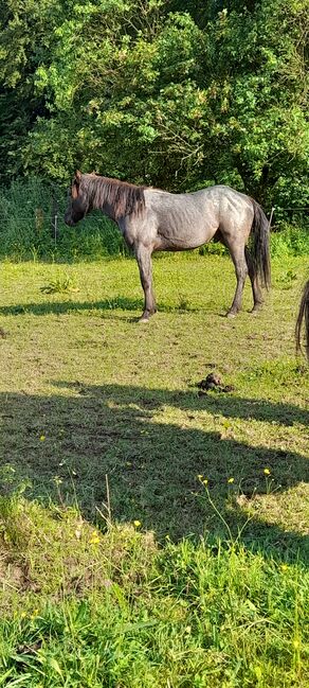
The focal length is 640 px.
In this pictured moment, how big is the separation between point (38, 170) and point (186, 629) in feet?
82.3

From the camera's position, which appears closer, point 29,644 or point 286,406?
point 29,644

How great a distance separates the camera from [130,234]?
8.79 meters

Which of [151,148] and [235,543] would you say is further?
[151,148]

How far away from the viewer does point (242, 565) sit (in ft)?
8.59

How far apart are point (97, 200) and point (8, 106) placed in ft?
76.1

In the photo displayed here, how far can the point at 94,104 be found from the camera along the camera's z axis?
14.9 meters

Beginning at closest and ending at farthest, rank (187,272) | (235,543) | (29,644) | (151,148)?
(29,644), (235,543), (187,272), (151,148)

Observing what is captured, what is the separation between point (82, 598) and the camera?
2566 millimetres

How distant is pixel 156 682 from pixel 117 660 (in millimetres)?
141

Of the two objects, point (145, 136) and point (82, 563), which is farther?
point (145, 136)

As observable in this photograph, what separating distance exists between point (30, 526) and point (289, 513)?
1.31m

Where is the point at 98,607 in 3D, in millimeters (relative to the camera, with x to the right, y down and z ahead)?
(-209, 992, 2412)

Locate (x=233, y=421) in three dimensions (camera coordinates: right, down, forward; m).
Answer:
(0.58, 0.57, 4.75)

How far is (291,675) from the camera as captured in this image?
211 cm

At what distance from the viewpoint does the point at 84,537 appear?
3.03 m

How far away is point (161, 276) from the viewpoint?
12125 millimetres

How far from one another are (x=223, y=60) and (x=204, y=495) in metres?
13.0

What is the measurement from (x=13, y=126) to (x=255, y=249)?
22113 mm

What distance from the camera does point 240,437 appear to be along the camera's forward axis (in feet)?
14.5

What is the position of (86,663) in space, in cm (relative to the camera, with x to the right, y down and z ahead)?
(-23, 105, 212)

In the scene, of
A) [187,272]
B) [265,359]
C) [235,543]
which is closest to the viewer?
[235,543]

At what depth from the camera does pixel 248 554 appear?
282 cm
